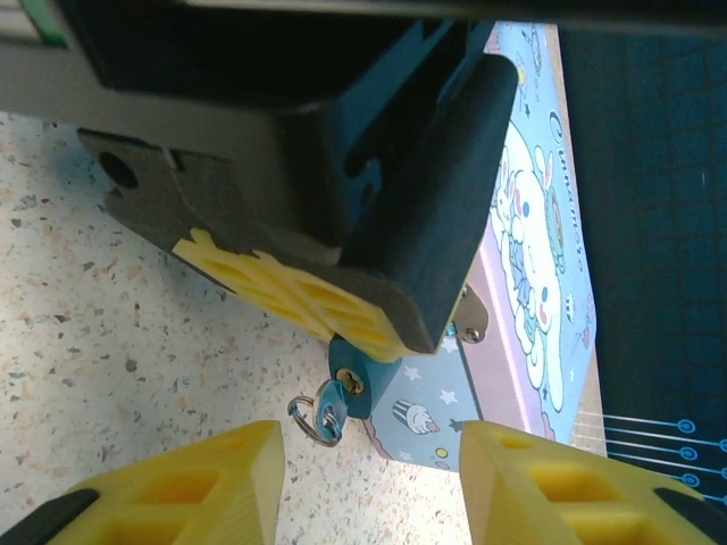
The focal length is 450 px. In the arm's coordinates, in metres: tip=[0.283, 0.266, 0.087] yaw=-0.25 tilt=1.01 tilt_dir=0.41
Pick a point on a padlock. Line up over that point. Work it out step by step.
Padlock: at (348, 372)
Going straight down, the gripper lands at: (183, 401)
Offset right in the image ~ 0.002 m
Offset up in the image ~ 0.014 m
Image right, in the arm's axes = (cos(yaw), sin(yaw)) = (cos(-0.25), sin(-0.25)) = (0.969, -0.247)
Image up, in the arm's axes = (-sin(yaw), cos(yaw)) = (0.247, 0.969)
Move = offset right * image right + offset up * image up = 0.002 * (0.969, -0.247) + 0.014 * (0.247, 0.969) = (0.005, 0.013) m
New position = tip + move = (0.283, 0.266) + (0.005, 0.013) = (0.288, 0.279) m
Length of the move = sqrt(0.005**2 + 0.013**2) = 0.014 m
Lined up already (within 0.02 m)? 0.014 < 0.02, so yes
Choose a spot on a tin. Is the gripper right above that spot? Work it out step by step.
Tin: at (528, 284)
Going straight down, the gripper lands at: (183, 401)
Offset right in the image ~ 0.087 m
Offset up in the image ~ 0.038 m
Image right, in the arm's axes = (cos(yaw), sin(yaw)) = (cos(-0.25), sin(-0.25)) = (0.969, -0.247)
Image up, in the arm's axes = (-sin(yaw), cos(yaw)) = (0.247, 0.969)
Move = offset right * image right + offset up * image up = 0.087 * (0.969, -0.247) + 0.038 * (0.247, 0.969) = (0.094, 0.015) m
New position = tip + move = (0.283, 0.266) + (0.094, 0.015) = (0.377, 0.281) m
Length of the move = sqrt(0.094**2 + 0.015**2) = 0.095 m
Lined up (within 0.02 m)? 0.095 >= 0.02, so no
